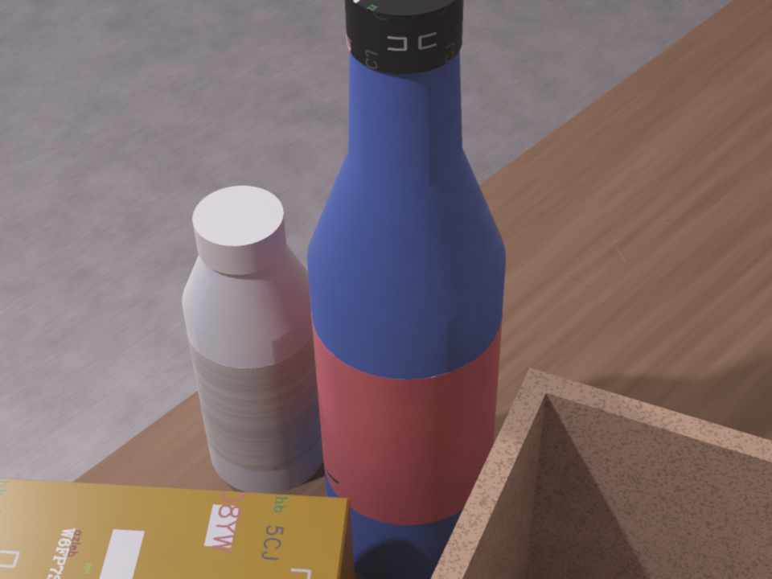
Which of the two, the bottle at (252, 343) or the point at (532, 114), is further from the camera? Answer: When the bottle at (252, 343) and the point at (532, 114) are compared by camera distance, the farther is the point at (532, 114).
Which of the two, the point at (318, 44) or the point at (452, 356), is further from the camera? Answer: When the point at (318, 44) and the point at (452, 356) are compared by camera distance, the farther is the point at (318, 44).
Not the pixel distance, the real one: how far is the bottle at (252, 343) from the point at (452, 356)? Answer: The 3D distance between the bottle at (252, 343) and the point at (452, 356) comes to 85 mm.
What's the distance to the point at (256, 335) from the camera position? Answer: The camera sees the point at (256, 335) at a depth of 426 mm.
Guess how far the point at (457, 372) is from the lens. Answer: The z-distance from the camera to the point at (457, 372) is 379 mm.
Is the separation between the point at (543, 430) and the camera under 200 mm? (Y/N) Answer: N
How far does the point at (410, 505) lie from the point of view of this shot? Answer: The distance from the camera to the point at (410, 505) is 419 mm.
